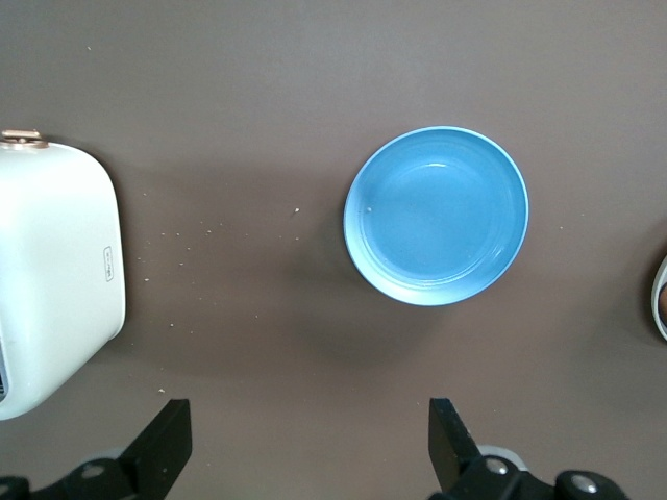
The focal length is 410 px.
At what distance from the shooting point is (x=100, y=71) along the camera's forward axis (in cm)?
40.2

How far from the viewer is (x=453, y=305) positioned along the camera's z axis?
0.49m

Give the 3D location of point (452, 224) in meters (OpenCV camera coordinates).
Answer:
(0.130, -0.034, 0.454)

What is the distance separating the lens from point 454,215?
1.476 ft

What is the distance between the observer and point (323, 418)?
1.786 ft

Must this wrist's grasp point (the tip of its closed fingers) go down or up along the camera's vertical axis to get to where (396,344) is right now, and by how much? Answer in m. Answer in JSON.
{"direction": "down", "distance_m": 0.051}

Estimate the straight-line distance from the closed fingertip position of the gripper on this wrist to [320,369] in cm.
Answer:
36.5

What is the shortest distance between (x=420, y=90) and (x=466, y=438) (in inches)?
14.63

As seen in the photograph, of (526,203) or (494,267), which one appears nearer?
(526,203)

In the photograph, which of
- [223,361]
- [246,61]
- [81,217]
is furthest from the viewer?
[223,361]

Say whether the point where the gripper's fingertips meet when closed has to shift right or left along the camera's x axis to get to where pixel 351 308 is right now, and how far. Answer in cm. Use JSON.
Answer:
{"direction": "right", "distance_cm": 2.8}

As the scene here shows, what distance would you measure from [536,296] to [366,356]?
0.22m

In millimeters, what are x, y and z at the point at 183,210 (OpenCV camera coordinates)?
(-171, -49, 449)

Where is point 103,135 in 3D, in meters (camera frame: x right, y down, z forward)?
(-0.246, -0.125, 0.422)

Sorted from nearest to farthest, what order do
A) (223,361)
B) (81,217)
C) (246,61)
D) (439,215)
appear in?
1. (81,217)
2. (246,61)
3. (439,215)
4. (223,361)

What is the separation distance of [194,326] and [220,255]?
101 mm

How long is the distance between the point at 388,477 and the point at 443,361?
0.20 m

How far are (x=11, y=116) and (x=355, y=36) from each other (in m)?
0.36

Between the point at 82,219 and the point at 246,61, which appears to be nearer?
the point at 82,219

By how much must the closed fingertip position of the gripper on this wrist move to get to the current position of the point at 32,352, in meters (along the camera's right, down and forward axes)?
(-0.239, 0.018, 0.164)

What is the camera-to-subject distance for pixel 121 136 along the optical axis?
0.42 metres

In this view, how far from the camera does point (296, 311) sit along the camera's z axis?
1.614 feet

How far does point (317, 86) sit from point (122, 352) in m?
0.40

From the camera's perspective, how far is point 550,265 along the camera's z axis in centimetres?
47.6

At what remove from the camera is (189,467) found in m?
0.57

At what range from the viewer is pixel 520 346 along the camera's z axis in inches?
20.16
